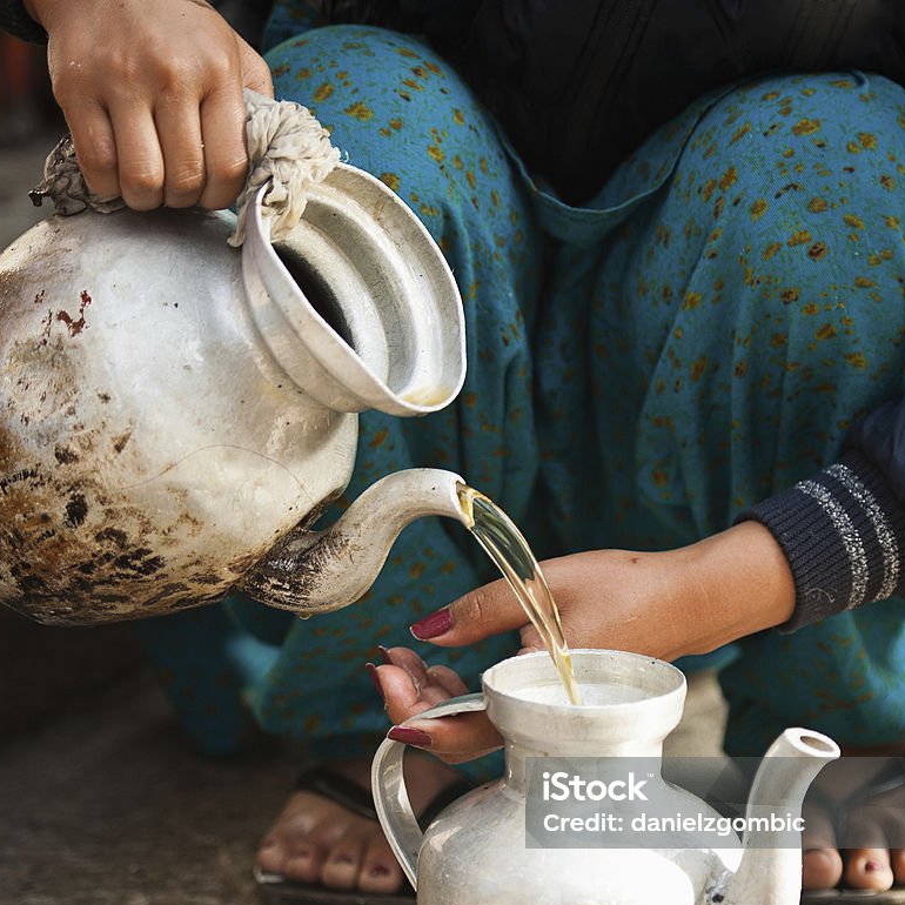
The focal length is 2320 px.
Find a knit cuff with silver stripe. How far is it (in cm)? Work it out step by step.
Position in the image: (843, 540)
Opposite edges: (811, 477), (873, 600)
Size in the image = sqrt((873 - 811)**2 + (600 - 477)**2) = 138 px
Physical size ~ 6.5 cm
Distance = focal length * physical size / size in the image = 2320 * 6.5 / 138 = 109.3 cm
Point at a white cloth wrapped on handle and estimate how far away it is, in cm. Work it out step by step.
Position in the image: (268, 154)
Opposite edges: (29, 193), (337, 154)
Size in the image = sqrt((337 - 29)**2 + (193 - 154)**2) = 310 px
Physical size ~ 13.1 cm
Distance = focal length * physical size / size in the image = 2320 * 13.1 / 310 = 98.0 cm
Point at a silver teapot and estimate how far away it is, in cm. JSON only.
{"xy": [181, 406], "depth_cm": 96.9}
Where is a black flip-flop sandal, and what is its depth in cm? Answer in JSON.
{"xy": [346, 902], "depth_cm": 118.4}
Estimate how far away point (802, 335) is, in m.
1.120
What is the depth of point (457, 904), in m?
0.958
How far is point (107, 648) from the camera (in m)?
1.546
